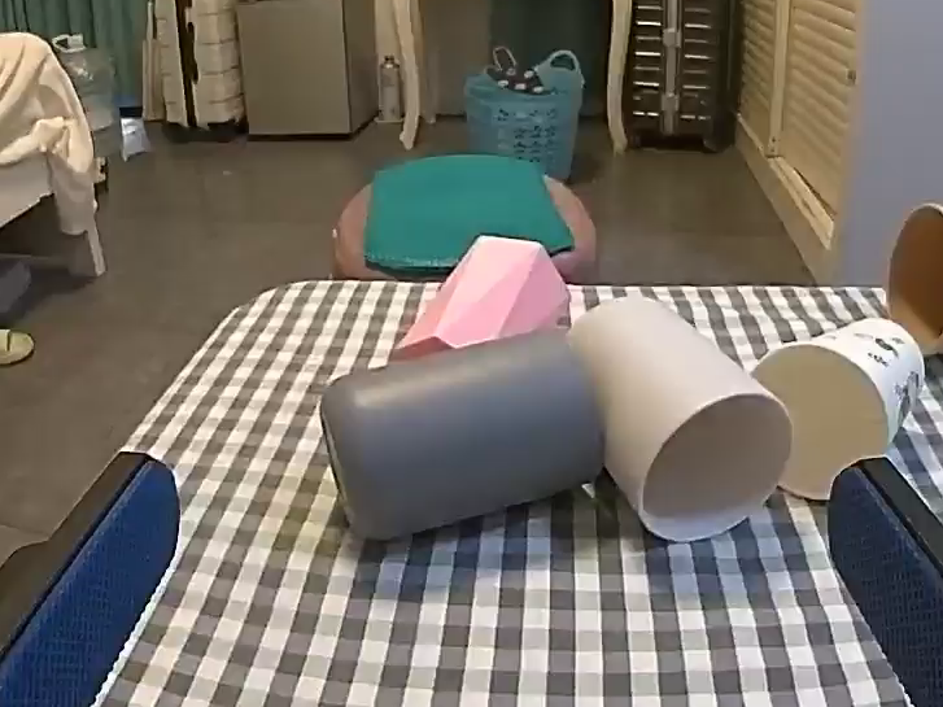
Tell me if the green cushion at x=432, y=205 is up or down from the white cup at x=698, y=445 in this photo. up
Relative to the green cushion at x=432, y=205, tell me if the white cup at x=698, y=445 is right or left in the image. right
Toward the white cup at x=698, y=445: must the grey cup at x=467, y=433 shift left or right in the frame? right
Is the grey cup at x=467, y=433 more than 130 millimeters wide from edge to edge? no
